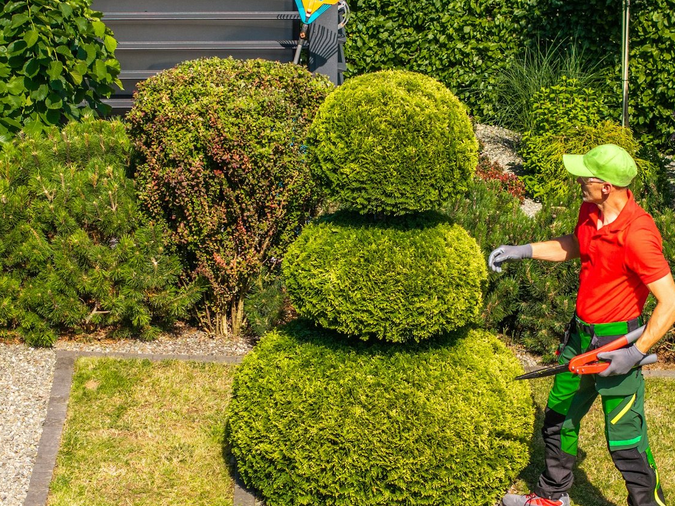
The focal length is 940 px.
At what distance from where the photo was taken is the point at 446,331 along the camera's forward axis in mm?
4656

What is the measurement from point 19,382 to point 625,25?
684cm

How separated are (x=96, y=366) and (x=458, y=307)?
284cm

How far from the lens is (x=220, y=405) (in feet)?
19.0

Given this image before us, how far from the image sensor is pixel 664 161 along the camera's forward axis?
30.4 feet

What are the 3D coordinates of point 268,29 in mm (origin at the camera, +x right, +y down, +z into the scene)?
(-679, -2181, 9172)

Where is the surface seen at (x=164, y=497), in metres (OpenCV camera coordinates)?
(-0.90, 1.28, 4.89)

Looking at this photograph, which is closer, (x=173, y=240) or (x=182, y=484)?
(x=182, y=484)

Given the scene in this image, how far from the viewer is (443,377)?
180 inches

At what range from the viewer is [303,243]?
4623mm

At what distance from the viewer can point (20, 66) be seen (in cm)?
732

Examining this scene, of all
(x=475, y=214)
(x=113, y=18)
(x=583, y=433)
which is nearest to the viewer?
(x=583, y=433)

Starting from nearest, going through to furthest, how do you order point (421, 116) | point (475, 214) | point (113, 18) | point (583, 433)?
point (421, 116)
point (583, 433)
point (475, 214)
point (113, 18)

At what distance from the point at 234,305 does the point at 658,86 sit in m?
5.75

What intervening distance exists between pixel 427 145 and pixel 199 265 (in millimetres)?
2514

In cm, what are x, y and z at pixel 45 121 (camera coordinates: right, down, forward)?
(-231, -104, 740)

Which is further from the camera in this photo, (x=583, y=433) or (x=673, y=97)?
(x=673, y=97)

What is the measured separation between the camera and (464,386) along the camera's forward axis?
4563 mm

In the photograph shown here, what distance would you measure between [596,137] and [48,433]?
5.49m

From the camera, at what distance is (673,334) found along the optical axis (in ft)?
21.8

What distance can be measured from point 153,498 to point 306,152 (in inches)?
77.3

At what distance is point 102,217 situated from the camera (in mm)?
6436

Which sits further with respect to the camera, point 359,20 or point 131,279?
point 359,20
